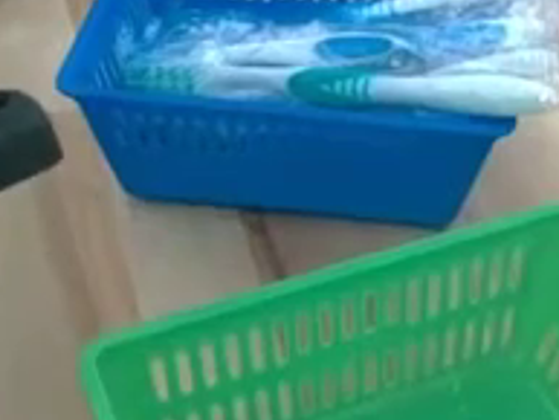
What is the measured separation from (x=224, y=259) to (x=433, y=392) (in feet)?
0.302

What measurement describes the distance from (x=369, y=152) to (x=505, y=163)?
8.3 cm

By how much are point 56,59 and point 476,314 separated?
233 millimetres

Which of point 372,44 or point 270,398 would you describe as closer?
point 270,398

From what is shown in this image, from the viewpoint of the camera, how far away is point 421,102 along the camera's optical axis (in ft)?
1.031

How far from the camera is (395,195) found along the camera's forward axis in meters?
0.337

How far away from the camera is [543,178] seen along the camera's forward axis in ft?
1.219

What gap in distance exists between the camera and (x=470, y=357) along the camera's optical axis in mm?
296

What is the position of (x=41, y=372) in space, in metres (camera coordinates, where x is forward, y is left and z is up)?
(0.304, 0.076, -0.053)

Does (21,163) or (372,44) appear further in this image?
(372,44)

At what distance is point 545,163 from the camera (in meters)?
0.379

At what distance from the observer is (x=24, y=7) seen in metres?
0.457

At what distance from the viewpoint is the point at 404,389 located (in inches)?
11.48

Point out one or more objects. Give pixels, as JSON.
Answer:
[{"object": "green mesh bin", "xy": [438, 415]}]

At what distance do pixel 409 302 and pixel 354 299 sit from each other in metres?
0.020

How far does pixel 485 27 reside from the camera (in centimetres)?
32.9

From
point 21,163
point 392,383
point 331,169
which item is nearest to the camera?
point 21,163

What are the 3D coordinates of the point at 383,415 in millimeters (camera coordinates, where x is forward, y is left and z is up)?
(287, -33, -65)
